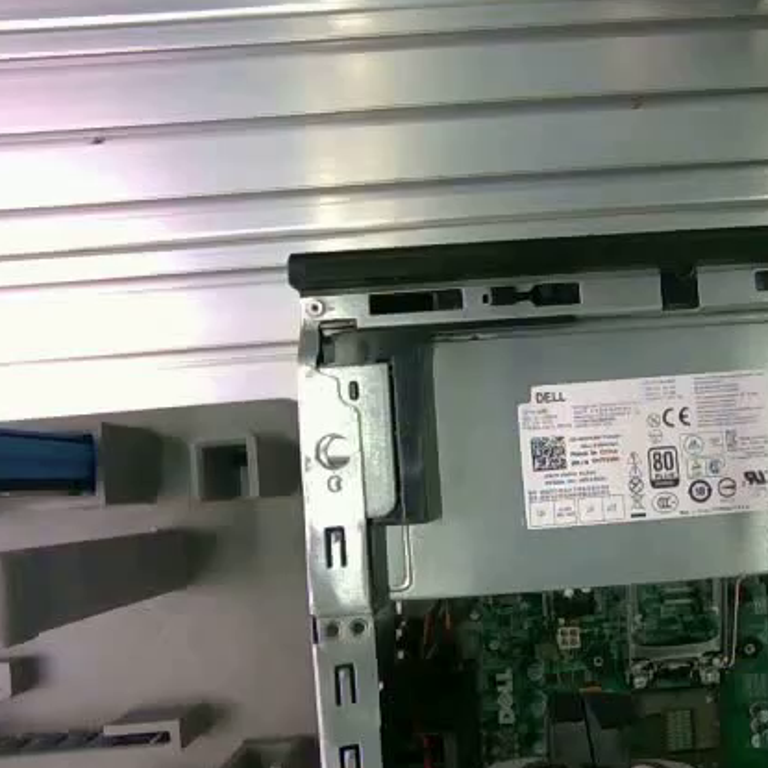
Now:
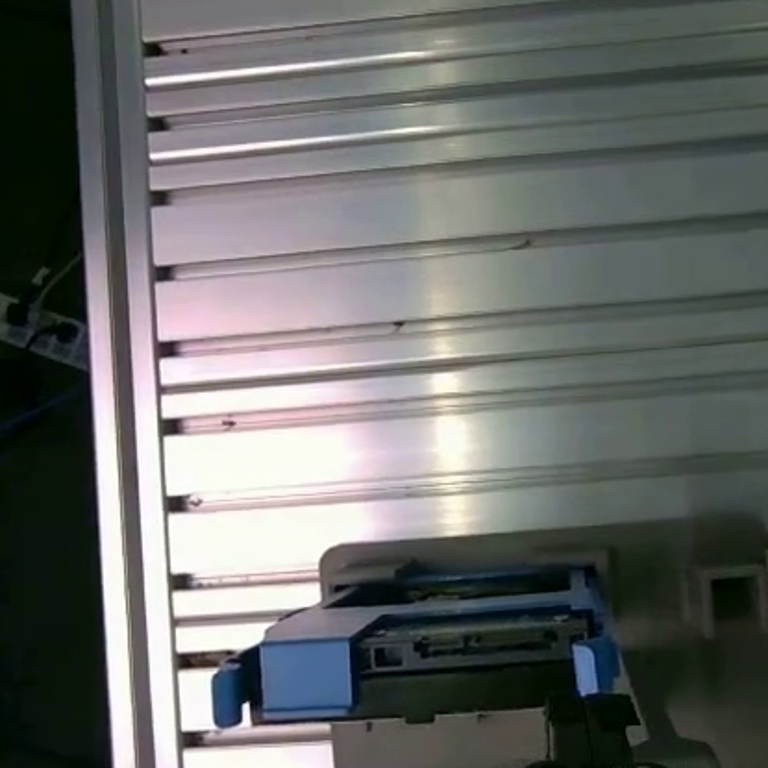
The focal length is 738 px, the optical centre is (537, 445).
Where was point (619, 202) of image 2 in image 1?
[178, 103]
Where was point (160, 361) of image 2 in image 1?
out of view
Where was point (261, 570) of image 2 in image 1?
out of view
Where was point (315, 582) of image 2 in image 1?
out of view
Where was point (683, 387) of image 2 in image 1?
[234, 279]
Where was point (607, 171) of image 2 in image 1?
[168, 72]
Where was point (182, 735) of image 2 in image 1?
out of view
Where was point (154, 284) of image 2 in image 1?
out of view
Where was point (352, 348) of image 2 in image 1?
out of view
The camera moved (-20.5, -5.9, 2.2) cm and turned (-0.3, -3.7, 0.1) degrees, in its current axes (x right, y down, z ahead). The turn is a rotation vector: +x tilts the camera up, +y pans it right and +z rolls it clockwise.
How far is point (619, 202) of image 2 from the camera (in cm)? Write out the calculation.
Same point in image 1: (178, 103)
Lens distortion: small
Without the rotation = (178, 103) rotated by (0.3, 3.7, -0.1) degrees = (234, 109)
Shift in x = 234 - 619 = -385 px
Pixels from centre = 234 - 537 = -303 px
Depth = (focal length * move right - pixels from centre * move ahead) / shift = (738 * (-20.5) - (-303) * 2.2) / (-385) = (-15129 - (-666.6)) / (-385) = -14462.4 / (-385) = 37.6 cm
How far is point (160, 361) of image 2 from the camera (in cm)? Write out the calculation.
Same point in image 1: out of view, so can't triangulate
Estimated depth ≈ 37.7 cm
